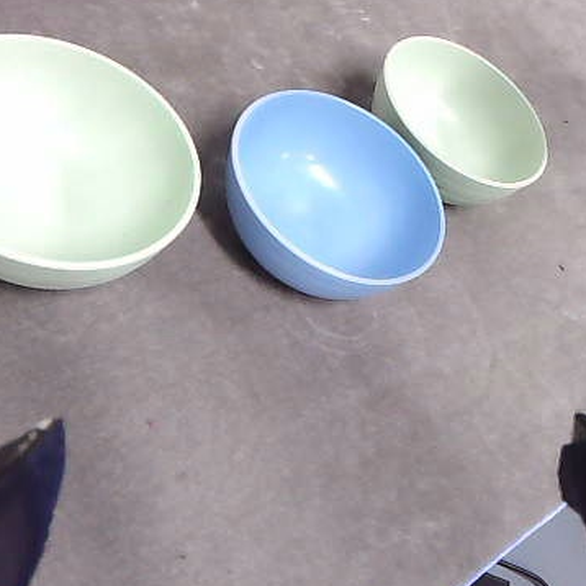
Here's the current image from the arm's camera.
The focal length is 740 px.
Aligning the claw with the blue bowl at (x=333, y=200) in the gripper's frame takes 0.3 inches right and 1.6 inches down.
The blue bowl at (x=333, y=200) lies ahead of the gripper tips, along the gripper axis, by 14.2 inches.
